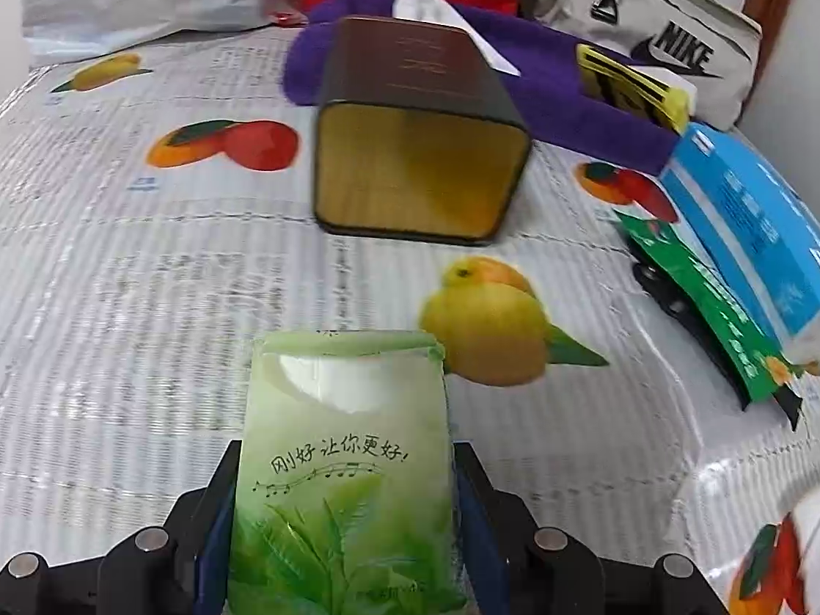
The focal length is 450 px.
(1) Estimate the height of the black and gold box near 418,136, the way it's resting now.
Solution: 6.3 cm
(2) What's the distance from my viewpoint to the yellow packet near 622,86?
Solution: 25.7 cm
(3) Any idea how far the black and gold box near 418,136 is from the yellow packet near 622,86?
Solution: 24.6 cm
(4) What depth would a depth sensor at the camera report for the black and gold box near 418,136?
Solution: 14.6 cm
